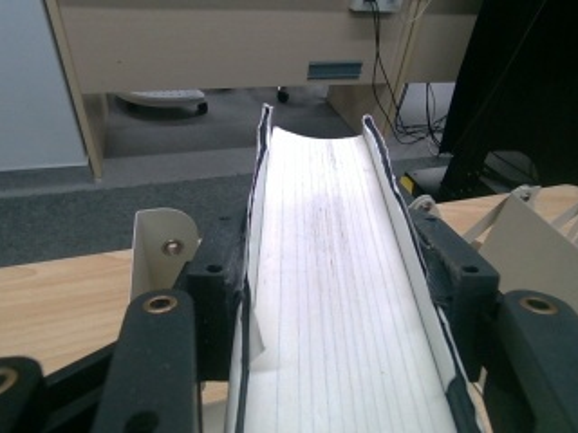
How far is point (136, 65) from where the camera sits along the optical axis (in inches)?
48.48

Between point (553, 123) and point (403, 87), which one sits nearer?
point (553, 123)

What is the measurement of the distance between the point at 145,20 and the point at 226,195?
613 mm

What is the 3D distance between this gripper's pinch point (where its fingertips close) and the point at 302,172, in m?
0.029

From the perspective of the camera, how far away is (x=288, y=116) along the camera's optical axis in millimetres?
1916

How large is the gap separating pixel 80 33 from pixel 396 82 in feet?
3.657

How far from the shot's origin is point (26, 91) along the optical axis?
1192mm

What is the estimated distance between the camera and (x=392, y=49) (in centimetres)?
145.3

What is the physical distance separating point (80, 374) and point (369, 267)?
2.40 inches

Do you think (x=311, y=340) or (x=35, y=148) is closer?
(x=311, y=340)

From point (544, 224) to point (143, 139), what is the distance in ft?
5.474

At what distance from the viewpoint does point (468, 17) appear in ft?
4.774

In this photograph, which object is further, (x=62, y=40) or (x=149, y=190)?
(x=149, y=190)

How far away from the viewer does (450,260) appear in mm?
81

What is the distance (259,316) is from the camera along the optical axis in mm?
80

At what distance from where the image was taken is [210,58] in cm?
128.4

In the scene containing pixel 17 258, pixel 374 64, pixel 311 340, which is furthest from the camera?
pixel 374 64

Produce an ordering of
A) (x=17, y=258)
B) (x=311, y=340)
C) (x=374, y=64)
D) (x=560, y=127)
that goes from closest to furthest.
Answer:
(x=311, y=340) → (x=17, y=258) → (x=560, y=127) → (x=374, y=64)

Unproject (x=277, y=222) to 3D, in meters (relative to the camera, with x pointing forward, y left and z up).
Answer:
(0.102, 0.003, -0.002)

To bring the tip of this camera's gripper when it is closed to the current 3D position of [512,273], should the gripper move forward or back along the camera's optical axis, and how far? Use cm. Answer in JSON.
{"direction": "forward", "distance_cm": 12.3}

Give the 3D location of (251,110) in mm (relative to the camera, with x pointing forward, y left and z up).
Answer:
(1952, 185, 527)

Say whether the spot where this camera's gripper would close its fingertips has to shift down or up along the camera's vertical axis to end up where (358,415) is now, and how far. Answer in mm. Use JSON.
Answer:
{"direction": "down", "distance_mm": 26}

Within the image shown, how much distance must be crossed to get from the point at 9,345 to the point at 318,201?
29.3 centimetres

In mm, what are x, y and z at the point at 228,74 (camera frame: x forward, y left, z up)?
(1338, 208, 486)

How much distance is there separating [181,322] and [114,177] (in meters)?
1.523

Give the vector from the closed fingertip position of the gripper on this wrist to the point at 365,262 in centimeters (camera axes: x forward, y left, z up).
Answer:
(-2.2, -1.0, -0.3)

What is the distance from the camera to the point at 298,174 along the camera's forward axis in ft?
0.429
